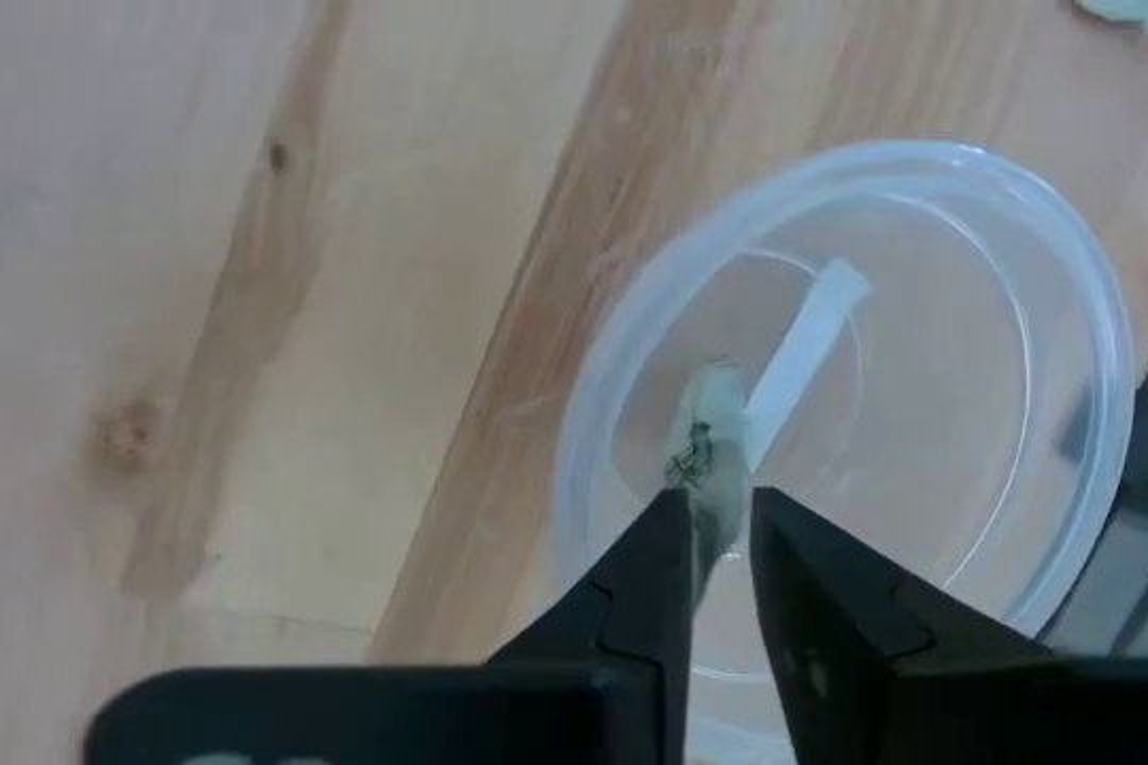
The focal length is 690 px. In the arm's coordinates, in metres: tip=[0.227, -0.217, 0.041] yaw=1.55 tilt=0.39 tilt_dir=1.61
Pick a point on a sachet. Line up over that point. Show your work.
Sachet: at (708, 443)
Where the gripper would land: (694, 489)
Offset right in the picture ≈ 0.003 m
Offset up in the picture ≈ 0.008 m
Picture right, in the arm's axes = (cos(yaw), sin(yaw)) = (cos(1.55), sin(1.55)) = (0.021, 1.000)
Picture up, in the arm's axes = (-sin(yaw), cos(yaw)) = (-1.000, 0.021)
Move = offset right × picture right + offset up × picture up = 0.003 × (0.021, 1.000) + 0.008 × (-1.000, 0.021) = (-0.008, 0.003) m
Goal = tip + move = (0.227, -0.217) + (-0.008, 0.003) = (0.219, -0.214) m
Distance to move = √((-0.008)² + 0.003²) = 0.009 m
Lined up already (within 0.02 m)? 0.009 < 0.02, so yes
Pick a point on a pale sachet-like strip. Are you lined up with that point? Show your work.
Pale sachet-like strip: at (800, 355)
Where the gripper would land: (694, 489)
Offset right in the picture ≈ 0.040 m
Offset up in the picture ≈ 0.011 m
Picture right, in the arm's axes = (cos(yaw), sin(yaw)) = (cos(1.55), sin(1.55)) = (0.021, 1.000)
Picture up, in the arm's axes = (-sin(yaw), cos(yaw)) = (-1.000, 0.021)
Move = offset right × picture right + offset up × picture up = 0.040 × (0.021, 1.000) + 0.011 × (-1.000, 0.021) = (-0.010, 0.040) m
Goal = tip + move = (0.227, -0.217) + (-0.010, 0.040) = (0.217, -0.177) m
Distance to move = √((-0.010)² + 0.040²) = 0.041 m
Lined up (within 0.02 m)? 0.041 ≥ 0.02, so no
